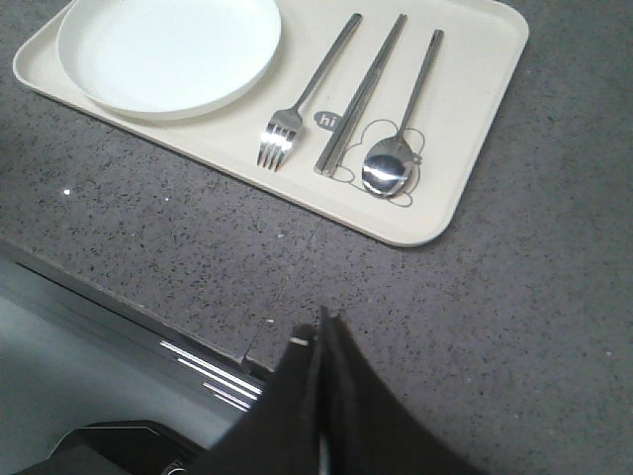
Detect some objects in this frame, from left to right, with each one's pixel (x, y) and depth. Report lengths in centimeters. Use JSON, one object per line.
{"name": "white plate", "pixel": [158, 59], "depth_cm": 41.4}
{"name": "silver fork", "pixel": [279, 137], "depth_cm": 36.7}
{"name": "metal chopsticks", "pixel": [331, 155], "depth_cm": 36.8}
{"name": "silver spoon", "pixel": [387, 168], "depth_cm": 35.8}
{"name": "cream tray", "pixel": [485, 42], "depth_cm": 42.8}

